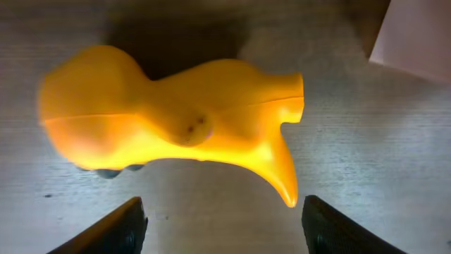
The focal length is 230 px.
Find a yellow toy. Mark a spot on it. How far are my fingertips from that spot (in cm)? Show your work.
Where the fingertips would meet: pixel (224, 208), depth ~ 9.5 cm
Yellow toy: pixel (122, 120), depth ~ 11.1 cm
Forward = object depth - fingertip depth = 11.1 - 9.5 = 1.6 cm
Right of the fingertips ~ -4.9 cm
Down from the fingertips ~ -3.7 cm
Distance = sqrt(forward**2 + right**2 + down**2) = sqrt(1.6**2 + (-4.9)**2 + (-3.7)**2) = 6.3 cm
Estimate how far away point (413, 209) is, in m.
0.221
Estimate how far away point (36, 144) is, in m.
0.195
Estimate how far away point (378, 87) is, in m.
0.172
